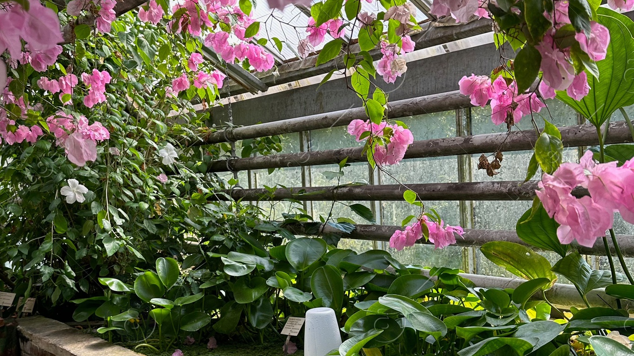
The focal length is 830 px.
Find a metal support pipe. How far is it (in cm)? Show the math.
Position in the image: (397, 192)
Edges: (215, 195), (583, 189)
Span in pixels = √((583 - 215)² + (195 - 189)²) = 368 px
Actual span ≈ 173.9 cm
Distance from the camera = focal length × actual span / span in pixels = 830 × 173.9 / 368 = 392.2 cm
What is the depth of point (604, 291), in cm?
219.9
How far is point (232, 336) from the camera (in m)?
3.78
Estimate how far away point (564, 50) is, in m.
1.06
